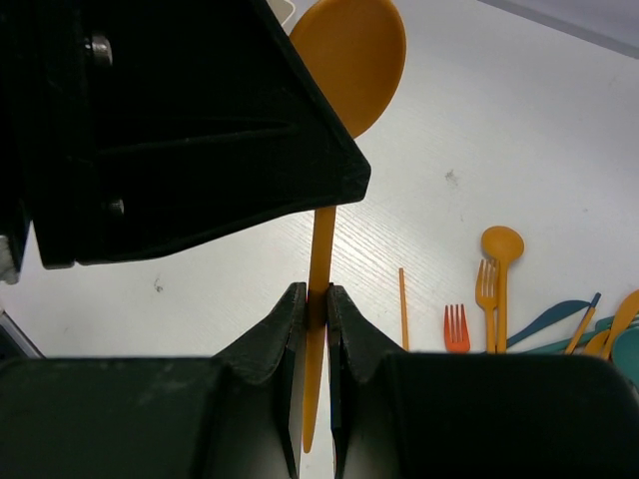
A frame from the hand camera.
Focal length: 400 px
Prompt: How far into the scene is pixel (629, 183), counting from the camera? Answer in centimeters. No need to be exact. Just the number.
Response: 41

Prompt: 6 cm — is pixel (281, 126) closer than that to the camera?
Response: No.

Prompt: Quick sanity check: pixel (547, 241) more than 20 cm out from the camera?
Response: Yes.

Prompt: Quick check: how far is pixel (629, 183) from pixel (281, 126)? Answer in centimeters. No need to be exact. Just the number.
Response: 46

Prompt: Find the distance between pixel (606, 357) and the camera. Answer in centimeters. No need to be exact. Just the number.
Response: 35

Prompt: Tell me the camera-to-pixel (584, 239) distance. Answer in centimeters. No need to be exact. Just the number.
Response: 40

